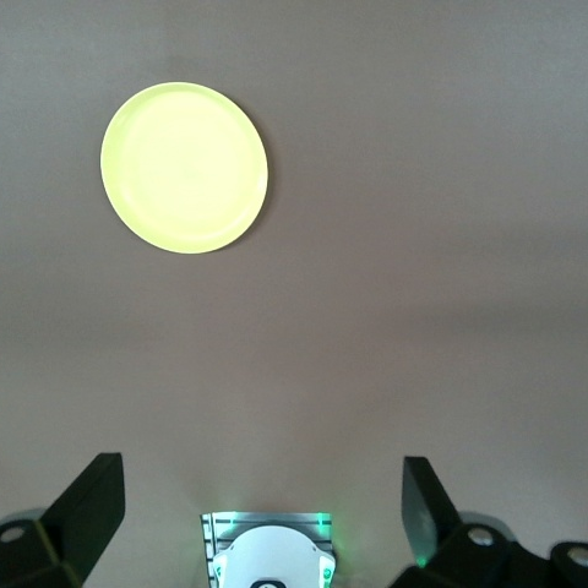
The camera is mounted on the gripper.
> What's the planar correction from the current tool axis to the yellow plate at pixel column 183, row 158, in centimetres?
Left 11.7 cm, up 17.1 cm
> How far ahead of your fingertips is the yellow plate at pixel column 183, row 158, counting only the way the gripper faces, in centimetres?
39.5 cm
